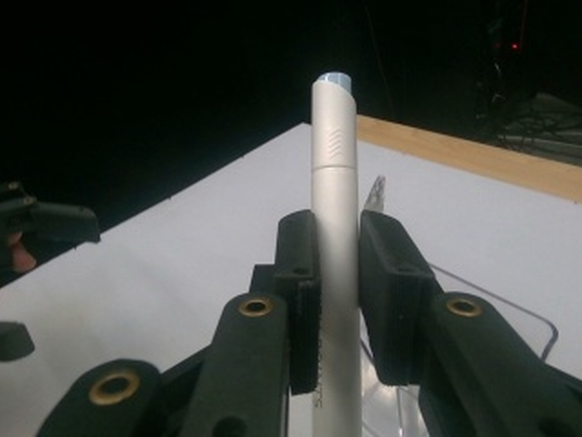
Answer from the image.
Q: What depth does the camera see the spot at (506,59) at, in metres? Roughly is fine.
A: 1.78 metres, roughly.
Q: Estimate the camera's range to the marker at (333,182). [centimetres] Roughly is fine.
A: Around 9 centimetres.
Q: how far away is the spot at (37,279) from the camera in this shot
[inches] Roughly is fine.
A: Roughly 17 inches from the viewpoint.
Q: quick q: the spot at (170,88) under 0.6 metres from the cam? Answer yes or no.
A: no
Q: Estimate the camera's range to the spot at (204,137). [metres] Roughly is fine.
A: 0.98 metres, roughly.
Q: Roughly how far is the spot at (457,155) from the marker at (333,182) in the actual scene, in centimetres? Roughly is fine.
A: About 49 centimetres apart.
